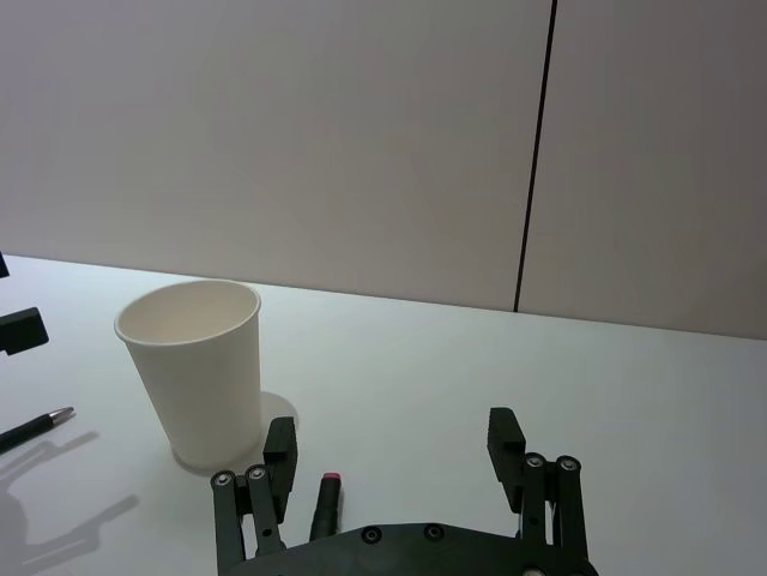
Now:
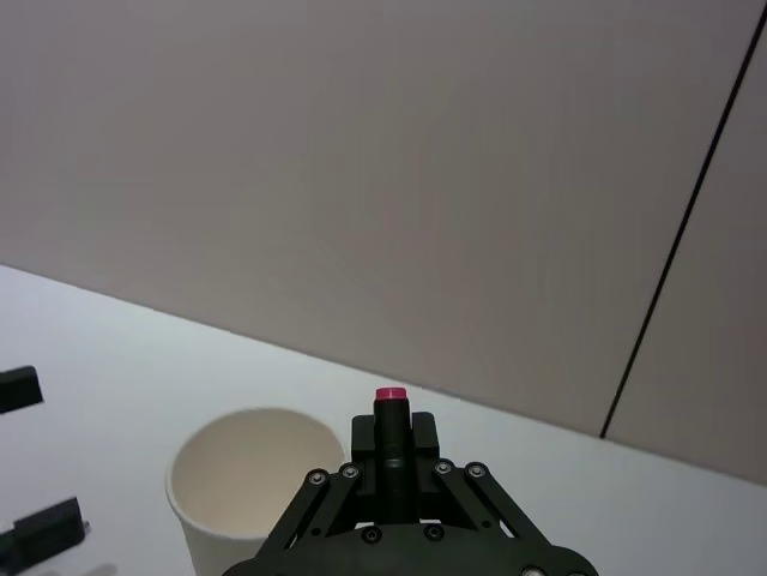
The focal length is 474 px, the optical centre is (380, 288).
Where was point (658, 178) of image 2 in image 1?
[513, 70]
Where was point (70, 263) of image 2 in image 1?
[38, 231]
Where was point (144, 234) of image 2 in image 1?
[100, 192]
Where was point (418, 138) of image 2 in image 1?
[318, 65]
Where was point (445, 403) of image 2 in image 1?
[380, 303]
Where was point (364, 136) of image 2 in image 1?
[274, 70]
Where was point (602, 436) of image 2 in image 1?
[515, 310]
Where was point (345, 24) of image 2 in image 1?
out of view
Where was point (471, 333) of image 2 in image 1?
[392, 235]
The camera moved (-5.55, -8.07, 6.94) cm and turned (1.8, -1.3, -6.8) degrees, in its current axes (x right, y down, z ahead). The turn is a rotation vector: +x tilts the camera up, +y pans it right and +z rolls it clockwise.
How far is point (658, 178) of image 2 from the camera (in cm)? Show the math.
Match in image 1: (513, 70)
Lens distortion: small
With the camera's turn undone = (513, 70) rotated by (-1.8, 1.3, 6.8) degrees = (547, 104)
Shift in x = 547 − 658 = -111 px
Pixels from centre = 547 − 380 = 167 px
Depth = (focal length × move right − pixels from centre × move ahead) ÷ shift = (474 × (-5.55) − 167 × 6.94) ÷ (-111) = (-2630.7 − 1158.98) ÷ (-111) = -3789.68 ÷ (-111) = 34.1 cm
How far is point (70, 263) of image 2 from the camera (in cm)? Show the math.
Match in image 1: (38, 231)
Lens distortion: small
With the camera's turn undone = (38, 231) rotated by (-1.8, 1.3, 6.8) degrees = (64, 208)
Shift in y = 208 − 263 = -55 px
Pixels from centre = 208 − 288 = -80 px
Depth = (focal length × move down − pixels from centre × move ahead) ÷ shift = (474 × (-8.07) − (-80) × 6.94) ÷ (-55) = (-3825.18 − (-555.2)) ÷ (-55) = -3269.98 ÷ (-55) = 59.5 cm
